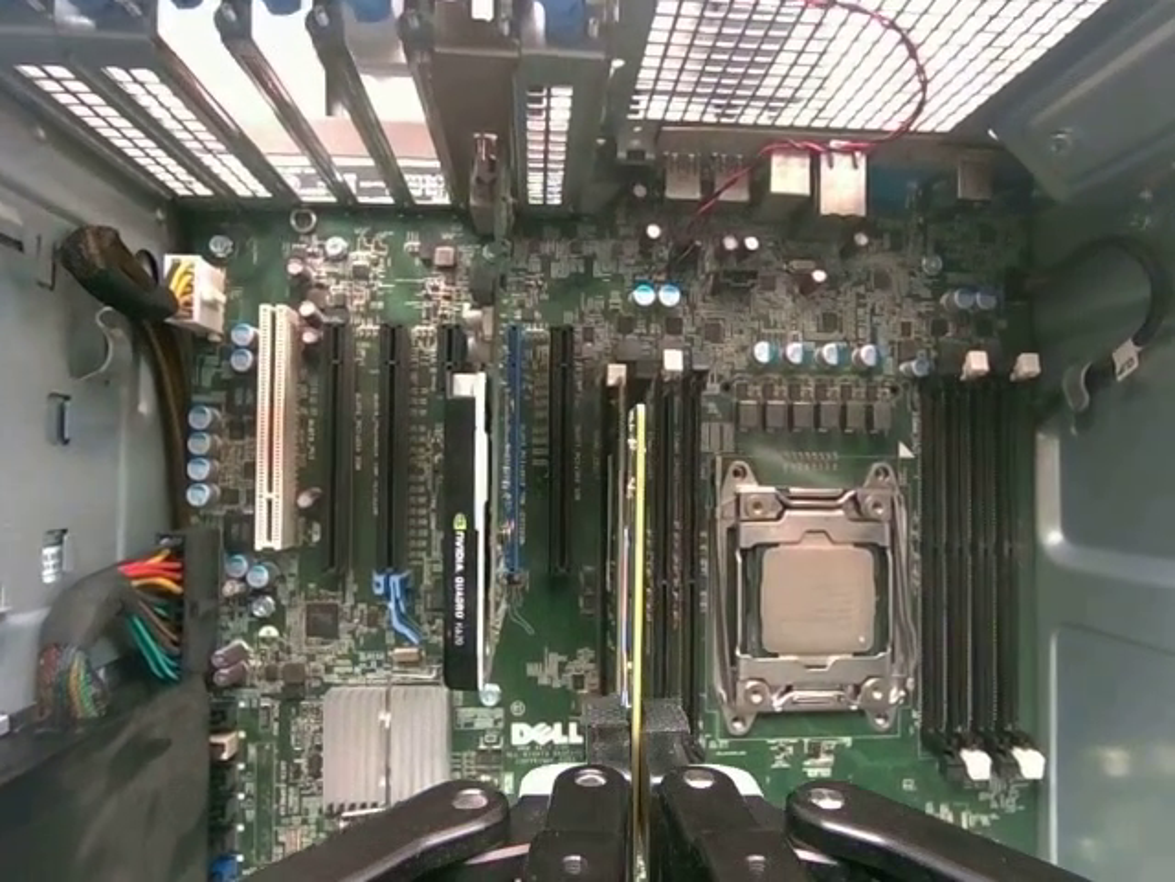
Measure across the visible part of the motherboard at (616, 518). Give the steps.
True size ≈ 29.9 cm
Edges: (221, 528), (1016, 509)
Size in pixels = sqrt((1016 - 221)^2 + (528 - 509)^2) = 795 px
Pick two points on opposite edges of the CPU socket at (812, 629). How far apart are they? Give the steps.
True size ≈ 8.3 cm
Edges: (812, 489), (812, 710)
Size in pixels = 710 - 489 = 221 px
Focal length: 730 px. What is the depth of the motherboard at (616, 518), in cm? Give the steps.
Distance from the camera = focal length * true size / size in pixels = 730 * 29.9 / 795 = 27.5 cm
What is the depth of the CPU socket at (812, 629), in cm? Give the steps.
Distance from the camera = focal length * true size / size in pixels = 730 * 8.3 / 221 = 27.4 cm
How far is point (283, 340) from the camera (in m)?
0.254
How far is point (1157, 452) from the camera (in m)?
0.235
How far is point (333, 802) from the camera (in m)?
0.255
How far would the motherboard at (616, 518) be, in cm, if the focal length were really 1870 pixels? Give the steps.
Distance from the camera = focal length * true size / size in pixels = 1870 * 29.9 / 795 = 70.3 cm
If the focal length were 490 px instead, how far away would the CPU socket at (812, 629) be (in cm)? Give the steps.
Distance from the camera = focal length * true size / size in pixels = 490 * 8.3 / 221 = 18.4 cm
